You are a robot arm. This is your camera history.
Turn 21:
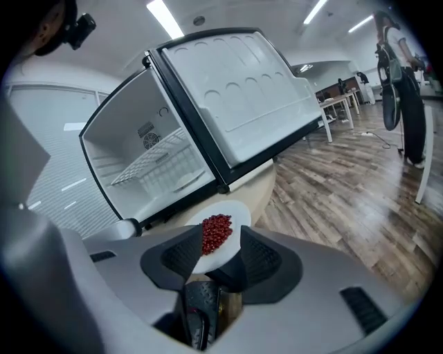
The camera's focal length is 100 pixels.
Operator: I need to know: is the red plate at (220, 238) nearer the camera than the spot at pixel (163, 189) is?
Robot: yes
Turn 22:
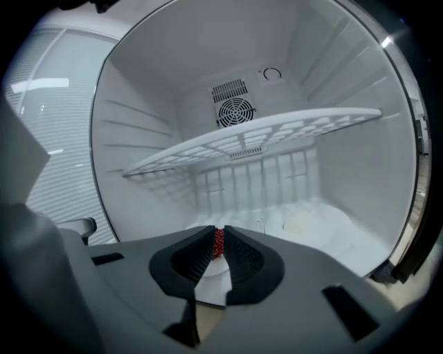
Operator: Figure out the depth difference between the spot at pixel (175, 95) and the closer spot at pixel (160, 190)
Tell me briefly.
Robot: 0.055 m farther.
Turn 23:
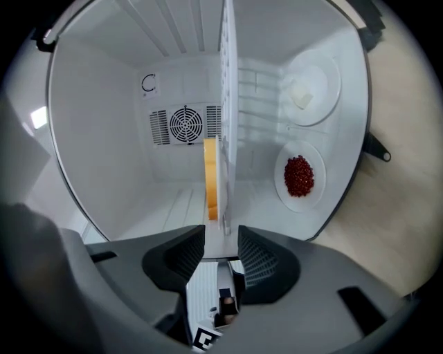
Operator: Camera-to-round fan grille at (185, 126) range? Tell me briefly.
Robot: Roughly 0.234 m.
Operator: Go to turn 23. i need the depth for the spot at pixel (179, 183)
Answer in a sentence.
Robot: The spot at pixel (179, 183) sits about 0.308 m away.
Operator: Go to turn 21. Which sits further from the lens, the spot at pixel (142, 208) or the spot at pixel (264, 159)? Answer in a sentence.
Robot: The spot at pixel (142, 208) is more distant.
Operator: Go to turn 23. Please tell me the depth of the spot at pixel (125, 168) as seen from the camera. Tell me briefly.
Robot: About 0.187 m from the camera.
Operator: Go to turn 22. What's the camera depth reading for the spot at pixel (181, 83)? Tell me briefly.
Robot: Around 0.217 m.
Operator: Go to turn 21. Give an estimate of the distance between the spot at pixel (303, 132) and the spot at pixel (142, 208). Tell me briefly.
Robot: Approximately 0.674 m.
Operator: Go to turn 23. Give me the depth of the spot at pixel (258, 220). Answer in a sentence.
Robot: I'd estimate 0.205 m.
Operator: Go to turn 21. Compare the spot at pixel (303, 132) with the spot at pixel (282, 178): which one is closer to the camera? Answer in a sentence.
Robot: The spot at pixel (303, 132) is the nearer one.
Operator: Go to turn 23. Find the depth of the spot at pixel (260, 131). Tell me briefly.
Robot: Close to 0.259 m.
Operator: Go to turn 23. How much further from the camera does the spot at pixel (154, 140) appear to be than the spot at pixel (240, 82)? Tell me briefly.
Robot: Around 0.047 m, I think.
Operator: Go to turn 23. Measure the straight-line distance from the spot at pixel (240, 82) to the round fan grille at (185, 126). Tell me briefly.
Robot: About 0.173 m apart.
